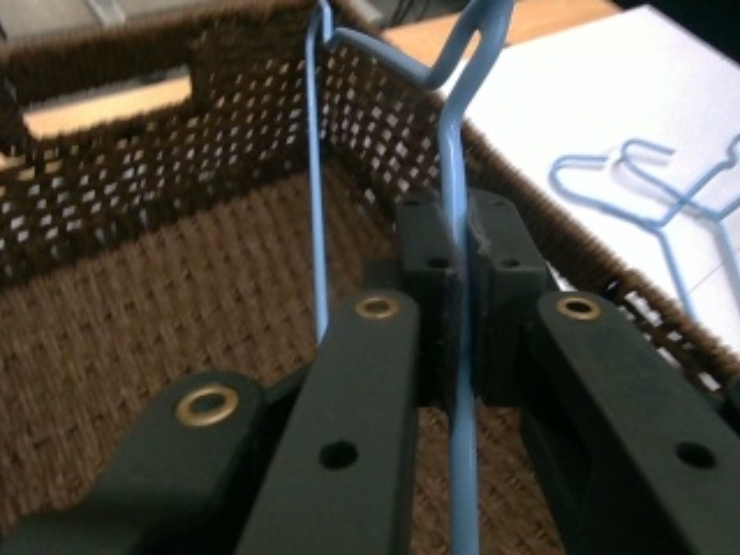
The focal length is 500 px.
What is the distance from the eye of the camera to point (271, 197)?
1.136ft

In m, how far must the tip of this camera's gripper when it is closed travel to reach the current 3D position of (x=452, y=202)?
0.013

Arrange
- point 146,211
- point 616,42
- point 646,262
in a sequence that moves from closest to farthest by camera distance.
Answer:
point 146,211, point 646,262, point 616,42

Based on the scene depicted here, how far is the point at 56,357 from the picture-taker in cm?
26.8

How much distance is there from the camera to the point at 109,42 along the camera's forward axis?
0.245 metres

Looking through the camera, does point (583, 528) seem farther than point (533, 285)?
No

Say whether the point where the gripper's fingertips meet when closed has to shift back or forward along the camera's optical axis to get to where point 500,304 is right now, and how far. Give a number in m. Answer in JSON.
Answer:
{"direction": "back", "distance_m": 0.021}

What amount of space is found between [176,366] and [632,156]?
1.337 ft

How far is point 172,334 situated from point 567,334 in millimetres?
252

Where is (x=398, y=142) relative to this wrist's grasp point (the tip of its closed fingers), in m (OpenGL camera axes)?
(0.003, 0.074, -0.186)

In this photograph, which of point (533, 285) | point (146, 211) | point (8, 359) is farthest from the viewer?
point (146, 211)

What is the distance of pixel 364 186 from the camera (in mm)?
342

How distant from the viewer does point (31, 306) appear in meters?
0.284

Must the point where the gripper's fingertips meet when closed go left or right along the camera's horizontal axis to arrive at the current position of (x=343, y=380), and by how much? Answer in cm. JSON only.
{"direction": "left", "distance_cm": 1.8}

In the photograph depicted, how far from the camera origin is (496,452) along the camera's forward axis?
262 millimetres

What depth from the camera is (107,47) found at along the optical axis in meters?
0.245

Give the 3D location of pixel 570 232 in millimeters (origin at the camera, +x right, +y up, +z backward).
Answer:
(90, 20, -217)

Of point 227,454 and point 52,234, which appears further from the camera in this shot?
point 52,234

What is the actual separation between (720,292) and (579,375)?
37.3 centimetres

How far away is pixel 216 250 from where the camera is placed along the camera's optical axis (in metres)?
0.317

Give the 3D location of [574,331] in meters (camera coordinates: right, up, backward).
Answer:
(0.030, -0.008, -0.072)

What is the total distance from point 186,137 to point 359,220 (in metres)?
0.117

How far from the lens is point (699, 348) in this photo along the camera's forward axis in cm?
18.7

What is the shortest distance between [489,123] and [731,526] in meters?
0.428

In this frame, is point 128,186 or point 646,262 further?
point 646,262

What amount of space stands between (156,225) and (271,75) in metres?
0.117

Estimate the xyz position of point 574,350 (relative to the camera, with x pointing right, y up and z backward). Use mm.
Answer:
(29, -10, -67)
